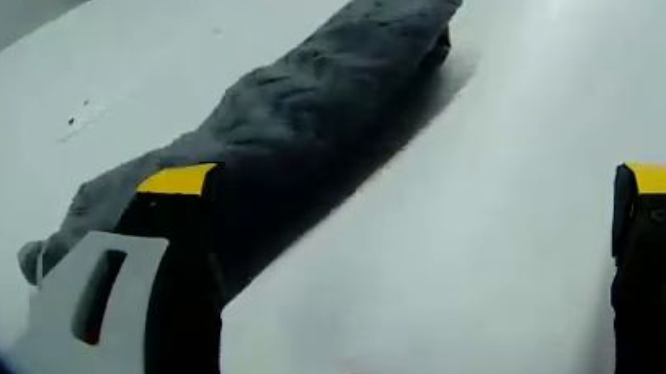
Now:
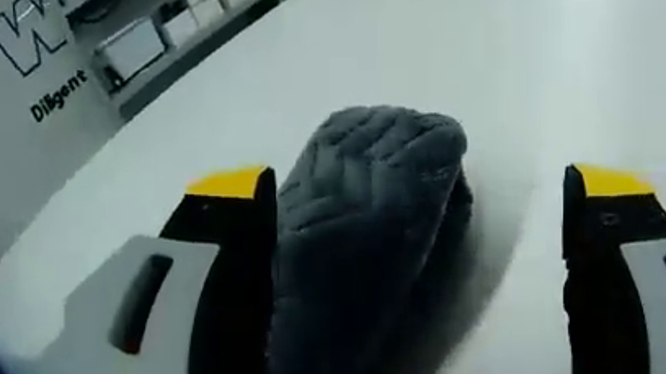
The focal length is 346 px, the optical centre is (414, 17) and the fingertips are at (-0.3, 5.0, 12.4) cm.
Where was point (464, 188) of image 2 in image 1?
[446, 38]
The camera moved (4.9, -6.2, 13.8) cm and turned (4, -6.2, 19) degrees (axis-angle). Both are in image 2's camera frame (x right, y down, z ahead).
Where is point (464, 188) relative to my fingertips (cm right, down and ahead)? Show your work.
Same point in image 1: (446, 38)
Lens distortion: too large to triangulate
Estimated depth ≈ 15.6 cm
Right of the camera ≈ 2.5 cm
Down from the camera ≈ 8.5 cm
From the fingertips = (right, down, depth) − fingertips = (2.5, 8.5, 15.6) − (-0.3, 5.0, 12.4) = (2.8, 3.5, 3.2) cm
Would the fingertips close on that exact spot? no
